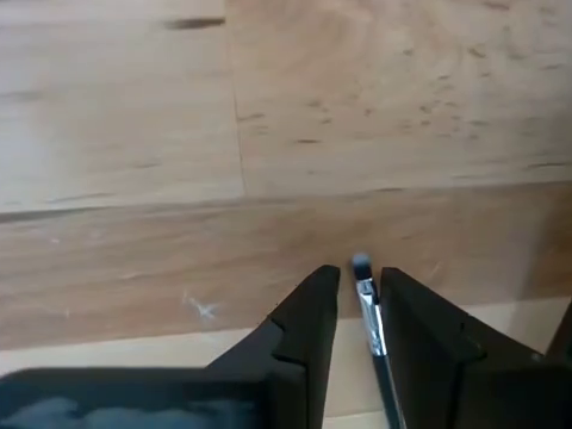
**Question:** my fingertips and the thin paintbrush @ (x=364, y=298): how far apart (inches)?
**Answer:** 0.3

